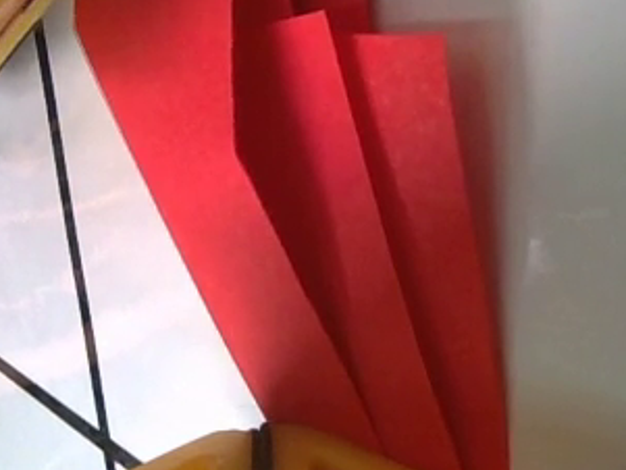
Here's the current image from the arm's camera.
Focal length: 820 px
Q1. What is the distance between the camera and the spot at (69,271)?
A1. Approximately 13.8 cm

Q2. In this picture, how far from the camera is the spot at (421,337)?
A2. Approximately 7.6 cm

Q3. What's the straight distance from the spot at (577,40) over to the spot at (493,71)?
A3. Approximately 0.7 cm

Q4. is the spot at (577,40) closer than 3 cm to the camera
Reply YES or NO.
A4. NO

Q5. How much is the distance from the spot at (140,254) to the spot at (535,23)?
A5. Approximately 7.2 cm

